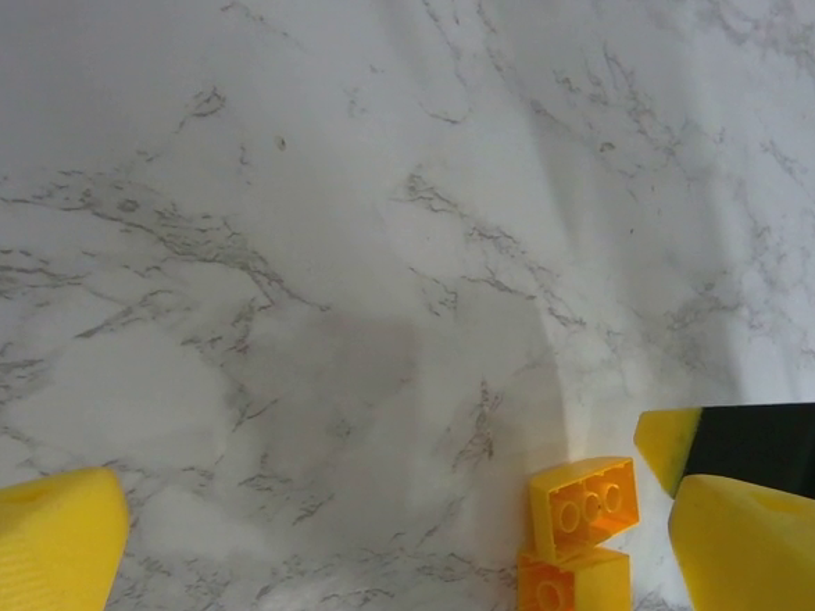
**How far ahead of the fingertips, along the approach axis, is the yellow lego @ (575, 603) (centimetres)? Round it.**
That'd be 7 cm.

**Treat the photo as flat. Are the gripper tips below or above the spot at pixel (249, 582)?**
In the photo, the gripper tips are above the spot at pixel (249, 582).

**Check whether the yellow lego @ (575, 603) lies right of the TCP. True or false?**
True

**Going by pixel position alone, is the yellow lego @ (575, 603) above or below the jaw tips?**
In the photo, the yellow lego @ (575, 603) is below the jaw tips.

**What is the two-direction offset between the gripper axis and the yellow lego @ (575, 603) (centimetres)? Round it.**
Shift 7 cm to the right and 13 cm down.

